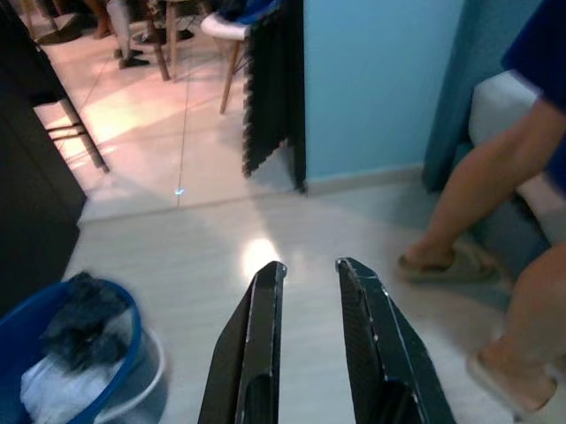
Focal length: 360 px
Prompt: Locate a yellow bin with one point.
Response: yellow bin not found

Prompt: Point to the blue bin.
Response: 54,353

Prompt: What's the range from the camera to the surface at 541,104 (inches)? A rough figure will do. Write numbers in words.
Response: twenty-two inches

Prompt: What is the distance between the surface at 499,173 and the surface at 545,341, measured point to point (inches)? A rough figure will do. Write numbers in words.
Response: twelve inches

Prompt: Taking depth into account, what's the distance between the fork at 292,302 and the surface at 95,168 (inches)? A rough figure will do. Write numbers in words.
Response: no fork in view

